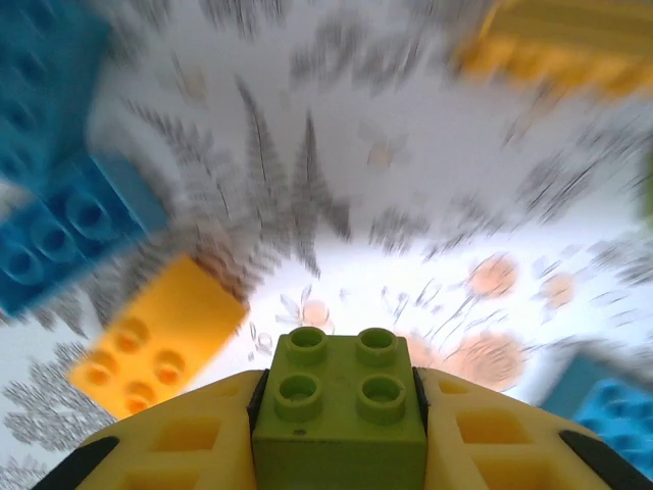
Given the orange brick at 158,342 and the lime green brick at 342,429, return the one farther from the camera. Reply in plain English.
The orange brick sits farther back.
From this vantage point, how far off is the surface at 519,354? Reply in plain English.
Around 16.6 centimetres.
What distance separates the surface at 441,337 from the camera? Reply in plain English.
Close to 16.5 centimetres.
Please give distance of the lime green brick at 342,429 from the orange brick at 158,342. Reply in plain English.
8.0 centimetres
Say which is more distant from the camera: the surface at 21,92 or the surface at 583,419. Reply in plain English.
The surface at 583,419, by depth.
Need depth of the surface at 167,222 from the camera. Reply in plain English.
15.5 centimetres.
